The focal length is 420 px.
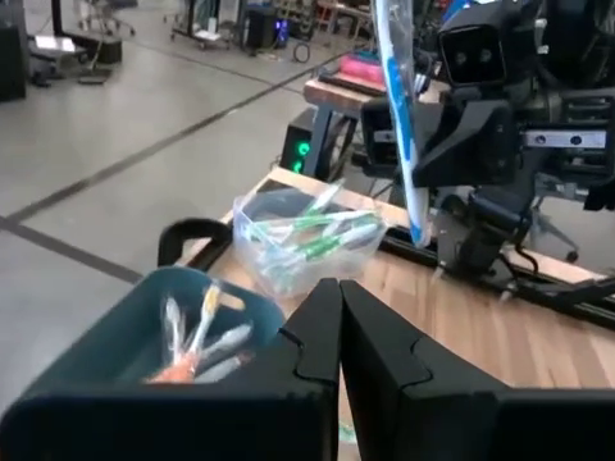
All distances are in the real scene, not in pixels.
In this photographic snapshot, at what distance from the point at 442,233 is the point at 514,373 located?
0.276m

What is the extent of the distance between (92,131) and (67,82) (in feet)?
3.515

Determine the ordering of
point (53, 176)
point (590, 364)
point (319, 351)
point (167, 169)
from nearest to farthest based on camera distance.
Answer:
point (319, 351), point (590, 364), point (53, 176), point (167, 169)

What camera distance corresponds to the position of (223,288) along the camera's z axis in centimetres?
41.8

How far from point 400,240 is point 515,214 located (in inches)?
7.19

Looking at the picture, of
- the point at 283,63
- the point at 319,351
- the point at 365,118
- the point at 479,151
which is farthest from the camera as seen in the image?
the point at 283,63

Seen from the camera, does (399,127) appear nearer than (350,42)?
Yes

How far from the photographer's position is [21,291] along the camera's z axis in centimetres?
152.2

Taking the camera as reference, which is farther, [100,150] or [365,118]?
[100,150]

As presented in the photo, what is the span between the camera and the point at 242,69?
509.2 cm

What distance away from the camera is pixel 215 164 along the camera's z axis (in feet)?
9.117

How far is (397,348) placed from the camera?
0.069 meters

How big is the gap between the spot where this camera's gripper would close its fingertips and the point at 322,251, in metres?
0.462

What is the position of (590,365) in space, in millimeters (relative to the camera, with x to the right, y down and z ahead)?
(379, 182, 558)

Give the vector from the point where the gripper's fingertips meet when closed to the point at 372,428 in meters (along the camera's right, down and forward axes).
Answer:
(0.003, 0.015, -0.036)

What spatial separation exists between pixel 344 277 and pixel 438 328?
145 mm

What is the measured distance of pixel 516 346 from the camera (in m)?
0.558

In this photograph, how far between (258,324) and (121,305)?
0.422 feet

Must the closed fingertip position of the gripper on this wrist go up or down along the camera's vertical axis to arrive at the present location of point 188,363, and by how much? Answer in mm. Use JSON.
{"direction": "down", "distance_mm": 96}

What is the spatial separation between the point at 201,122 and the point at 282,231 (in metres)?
3.091

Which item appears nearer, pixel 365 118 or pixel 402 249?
pixel 365 118

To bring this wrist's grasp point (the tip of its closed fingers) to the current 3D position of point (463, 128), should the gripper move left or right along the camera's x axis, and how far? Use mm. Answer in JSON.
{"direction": "right", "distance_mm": 95}

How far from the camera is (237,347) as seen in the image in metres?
0.410

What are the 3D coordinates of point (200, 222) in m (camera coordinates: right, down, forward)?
(-0.146, -0.011, 0.564)

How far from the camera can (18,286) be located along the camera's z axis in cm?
153.7

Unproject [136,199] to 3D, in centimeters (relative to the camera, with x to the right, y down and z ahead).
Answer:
(-92.9, -17.0, 223.0)

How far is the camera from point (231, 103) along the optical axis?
158.87 inches
